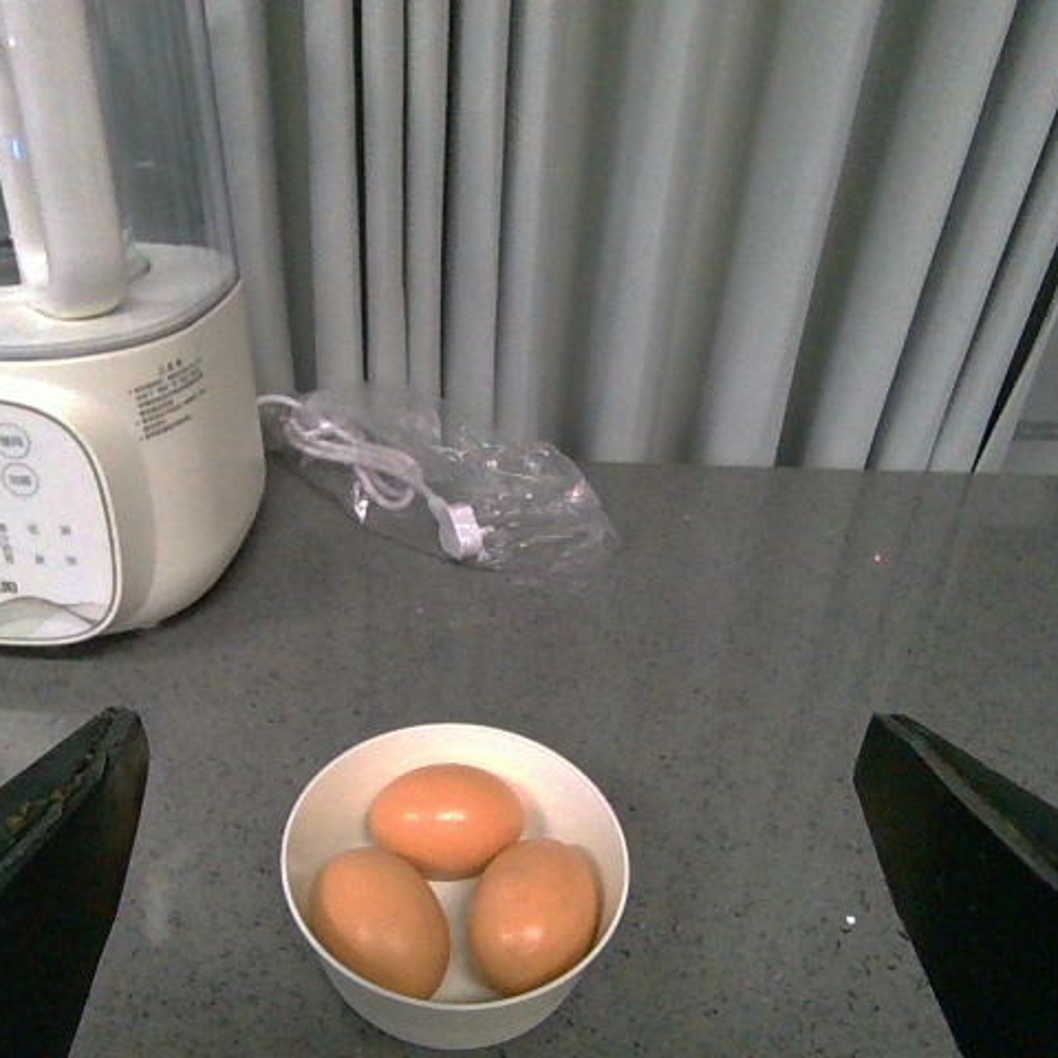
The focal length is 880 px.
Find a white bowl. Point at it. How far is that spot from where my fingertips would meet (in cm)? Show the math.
Where the fingertips would meet: pixel (484, 737), depth ≈ 10.0 cm
White bowl: pixel (466, 1015), depth ≈ 25.7 cm
Ahead = object depth − fingertip depth = 25.7 − 10.0 = 15.7 cm
Right of the fingertips ≈ 0.7 cm
Down from the fingertips ≈ 11.7 cm
Total distance = √(ahead² + right² + down²) = √(15.7² + 0.7² + 11.7²) = 19.6 cm
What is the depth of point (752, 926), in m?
0.325
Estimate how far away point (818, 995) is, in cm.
30.2
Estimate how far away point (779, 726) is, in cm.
42.0
